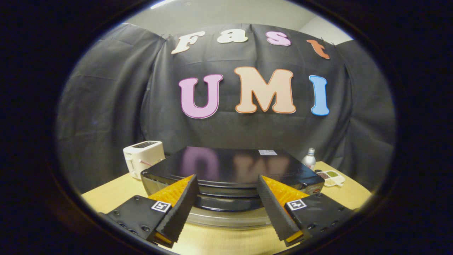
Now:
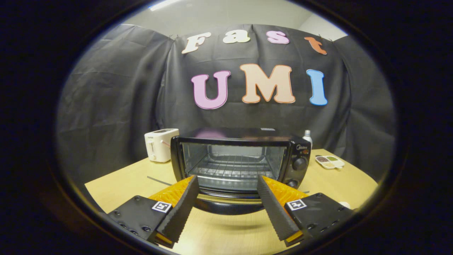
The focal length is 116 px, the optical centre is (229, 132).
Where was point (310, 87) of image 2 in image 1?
[312, 95]
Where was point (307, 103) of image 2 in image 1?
[308, 114]
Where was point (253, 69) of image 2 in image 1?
[250, 73]
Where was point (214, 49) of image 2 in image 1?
[207, 49]
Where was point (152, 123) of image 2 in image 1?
[135, 132]
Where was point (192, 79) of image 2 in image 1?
[180, 83]
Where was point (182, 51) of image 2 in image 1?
[172, 52]
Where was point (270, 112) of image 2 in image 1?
[267, 123]
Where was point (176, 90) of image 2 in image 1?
[162, 95]
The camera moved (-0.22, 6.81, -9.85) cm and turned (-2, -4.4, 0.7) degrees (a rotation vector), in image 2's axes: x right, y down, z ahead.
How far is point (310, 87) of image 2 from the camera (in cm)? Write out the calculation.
Same point in image 1: (312, 95)
Lens distortion: too large to triangulate
Depth ≈ 62.9 cm
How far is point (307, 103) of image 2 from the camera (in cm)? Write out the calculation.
Same point in image 1: (308, 114)
Lens distortion: too large to triangulate
Depth ≈ 66.0 cm
